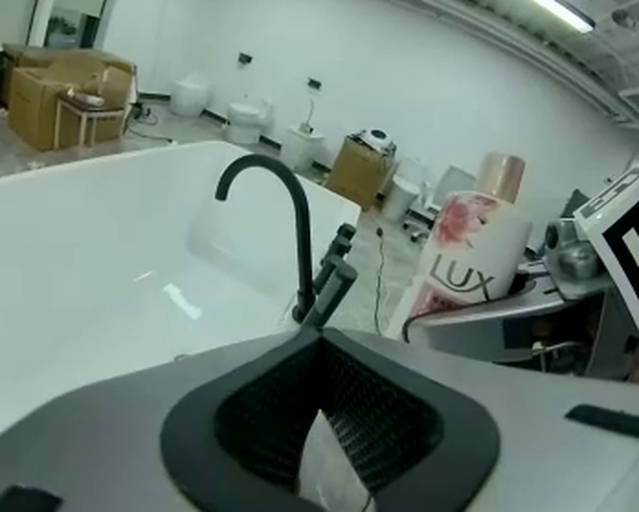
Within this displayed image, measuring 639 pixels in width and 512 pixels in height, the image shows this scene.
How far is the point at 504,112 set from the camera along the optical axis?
2.840 metres

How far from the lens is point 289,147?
3096 millimetres

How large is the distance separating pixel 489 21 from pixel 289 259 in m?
3.351

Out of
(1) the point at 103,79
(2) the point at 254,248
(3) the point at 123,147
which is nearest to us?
(2) the point at 254,248

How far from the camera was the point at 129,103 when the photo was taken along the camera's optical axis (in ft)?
5.445

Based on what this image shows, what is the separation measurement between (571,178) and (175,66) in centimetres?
611.7

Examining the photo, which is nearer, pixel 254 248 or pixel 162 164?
pixel 162 164

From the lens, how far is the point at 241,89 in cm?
350.1

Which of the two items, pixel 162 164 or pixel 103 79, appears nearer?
pixel 162 164

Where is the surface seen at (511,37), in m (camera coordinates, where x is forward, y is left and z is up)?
(2.125, -2.225, 2.332)

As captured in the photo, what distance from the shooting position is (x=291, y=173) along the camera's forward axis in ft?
1.462

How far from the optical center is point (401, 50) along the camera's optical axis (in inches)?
109.43

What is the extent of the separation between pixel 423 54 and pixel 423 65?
0.144 m

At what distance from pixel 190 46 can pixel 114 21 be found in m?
1.377

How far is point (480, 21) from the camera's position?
6.951 ft

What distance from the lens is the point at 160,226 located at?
99.3 cm

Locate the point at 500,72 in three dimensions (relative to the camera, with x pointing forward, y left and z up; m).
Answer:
(2.611, -2.322, 2.184)

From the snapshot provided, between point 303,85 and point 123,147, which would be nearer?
point 123,147

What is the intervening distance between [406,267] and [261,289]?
158.1cm

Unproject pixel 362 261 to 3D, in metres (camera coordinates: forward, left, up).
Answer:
(2.217, -0.342, -0.048)

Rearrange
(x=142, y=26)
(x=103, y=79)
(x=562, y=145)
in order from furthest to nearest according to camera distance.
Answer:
(x=562, y=145), (x=142, y=26), (x=103, y=79)

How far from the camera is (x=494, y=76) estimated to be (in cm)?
265.1

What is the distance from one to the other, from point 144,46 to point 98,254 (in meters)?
3.776
